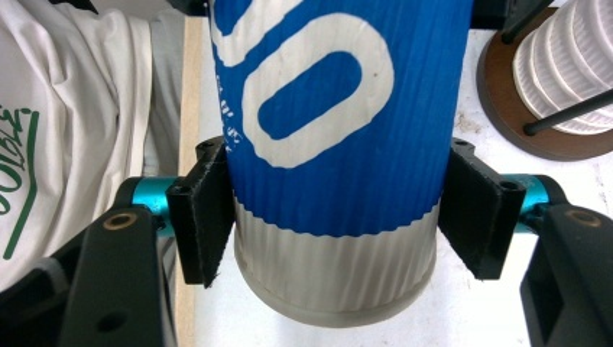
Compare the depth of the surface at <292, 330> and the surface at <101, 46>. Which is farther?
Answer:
My answer is the surface at <101, 46>.
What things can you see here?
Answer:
A blue and white cup, black gripper jaws with teal parts, pale fabric with green printing, a brown round base with white ribbed items, and a white surface.
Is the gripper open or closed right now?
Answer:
Closed around an object
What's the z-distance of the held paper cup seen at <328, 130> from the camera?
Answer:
Around 58 millimetres.
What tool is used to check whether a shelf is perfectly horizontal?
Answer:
A spirit level
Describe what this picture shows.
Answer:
A gripper with black jaws holds a blue and white ribbed cup above a white surface, with pale fabric on the left and a dark round stand holding white ribbed items on the right.
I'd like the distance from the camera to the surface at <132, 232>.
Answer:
62 millimetres or so.
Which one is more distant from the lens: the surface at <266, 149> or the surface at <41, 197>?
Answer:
The farther one is the surface at <41, 197>.
